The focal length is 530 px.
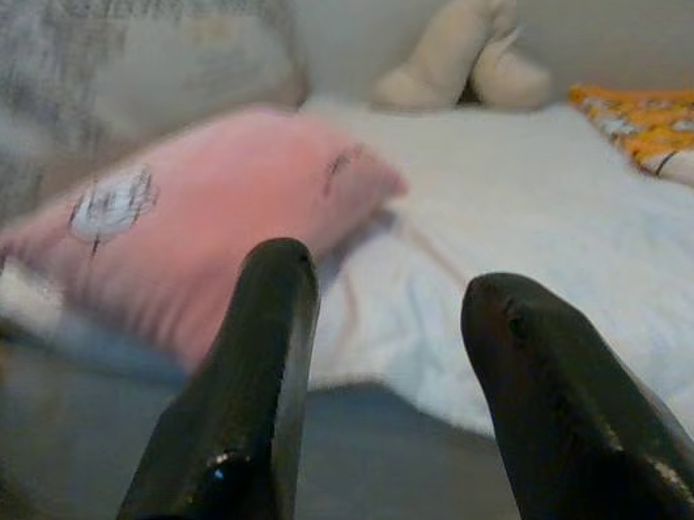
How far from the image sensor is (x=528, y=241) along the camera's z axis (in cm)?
65.6

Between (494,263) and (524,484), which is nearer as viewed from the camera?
(524,484)

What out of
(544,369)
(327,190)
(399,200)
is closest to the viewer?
(544,369)

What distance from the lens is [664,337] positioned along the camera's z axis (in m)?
0.493

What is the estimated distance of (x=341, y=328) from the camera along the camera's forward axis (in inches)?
20.31

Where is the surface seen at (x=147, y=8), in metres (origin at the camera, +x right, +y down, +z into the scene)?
(-0.353, -0.444, 0.924)

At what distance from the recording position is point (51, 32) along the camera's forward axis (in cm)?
72.9

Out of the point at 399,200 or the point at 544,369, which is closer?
the point at 544,369

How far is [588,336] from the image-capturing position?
2.94 inches

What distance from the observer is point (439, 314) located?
1.741ft

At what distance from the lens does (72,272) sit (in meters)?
0.454

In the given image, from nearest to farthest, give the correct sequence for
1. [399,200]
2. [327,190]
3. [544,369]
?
[544,369], [327,190], [399,200]

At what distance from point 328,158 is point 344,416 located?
0.270 m

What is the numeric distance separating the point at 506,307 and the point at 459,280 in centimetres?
50.0

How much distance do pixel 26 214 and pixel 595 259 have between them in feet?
2.226

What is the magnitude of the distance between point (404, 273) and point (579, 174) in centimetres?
47.5

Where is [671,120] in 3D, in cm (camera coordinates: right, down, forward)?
(72.5, -31.2, 117.5)

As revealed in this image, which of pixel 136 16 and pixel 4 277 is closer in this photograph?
pixel 4 277

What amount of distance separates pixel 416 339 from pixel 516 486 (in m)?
0.429

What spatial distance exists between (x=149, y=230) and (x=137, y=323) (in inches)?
3.19

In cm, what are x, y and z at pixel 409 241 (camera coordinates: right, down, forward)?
(7.7, -2.3, 65.9)

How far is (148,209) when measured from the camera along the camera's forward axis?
472 millimetres

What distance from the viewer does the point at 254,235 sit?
1.540ft
